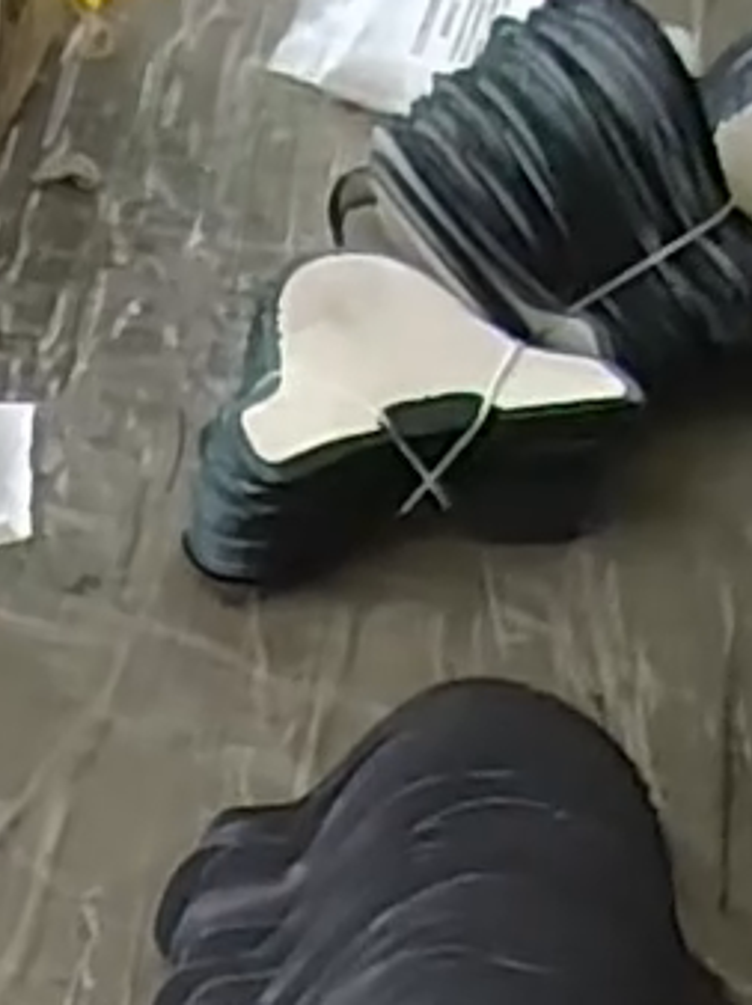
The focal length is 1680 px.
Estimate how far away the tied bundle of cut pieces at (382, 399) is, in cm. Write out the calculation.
Endpoints: (206, 425), (630, 422)
True size: about 13.6 cm
Size in the image = sqrt((630 - 206)^2 + (425 - 422)^2) = 424 px
Distance = focal length * true size / size in the image = 1680 * 13.6 / 424 = 53.9 cm
